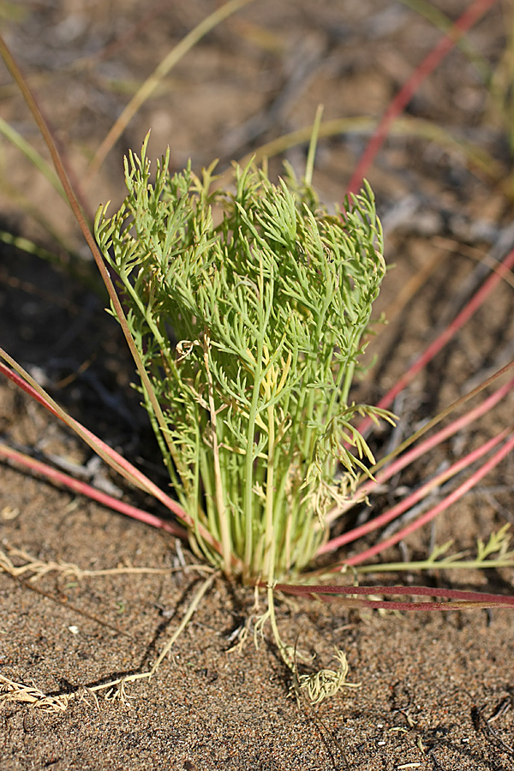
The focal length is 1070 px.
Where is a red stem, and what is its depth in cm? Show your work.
Position in the image: (412, 497)
Edges: (318, 553), (508, 432)
Apparent size = √((508 − 318)² + (553 − 432)²) = 225 px
Real size ≈ 5.9 cm
Distance from the camera = focal length × real size ÷ apparent size = 1070 × 5.9 ÷ 225 = 28.1 cm
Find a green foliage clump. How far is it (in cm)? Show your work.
Position in the image: (247, 349)
Edges: (212, 164), (281, 576)
Apparent size = √((281 − 212)² + (576 − 164)²) = 418 px
Real size ≈ 9.3 cm
Distance from the camera = focal length × real size ÷ apparent size = 1070 × 9.3 ÷ 418 = 23.8 cm
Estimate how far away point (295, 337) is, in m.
0.227
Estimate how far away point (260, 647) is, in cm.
26.0
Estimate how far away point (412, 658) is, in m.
0.264
